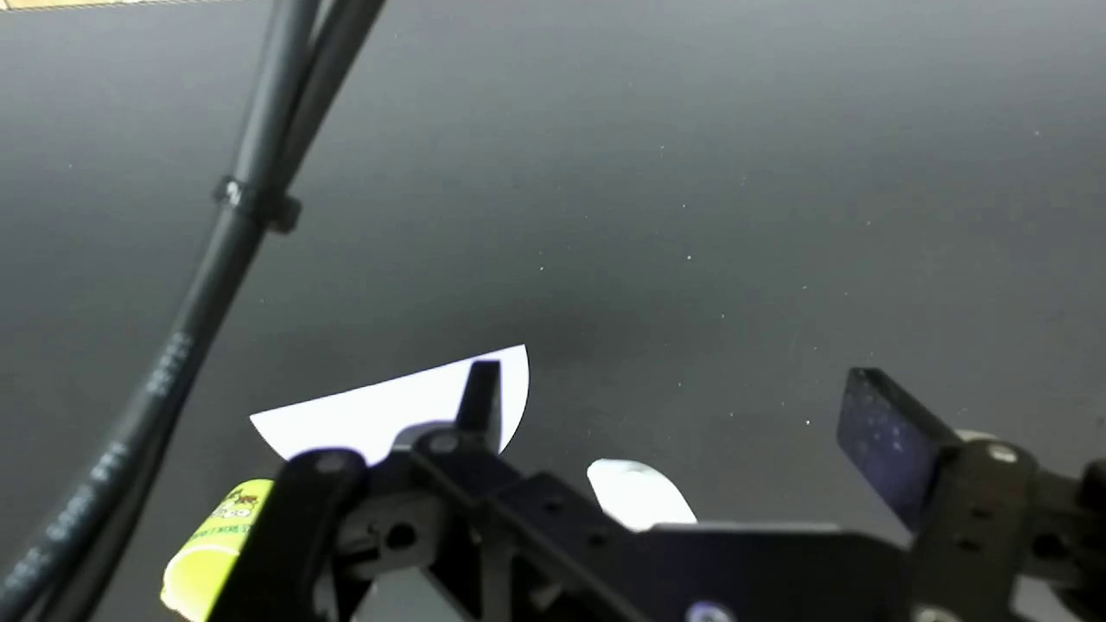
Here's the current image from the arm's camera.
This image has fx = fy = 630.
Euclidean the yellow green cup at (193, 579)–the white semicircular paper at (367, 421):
18.0 centimetres
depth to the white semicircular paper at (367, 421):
57.1 centimetres
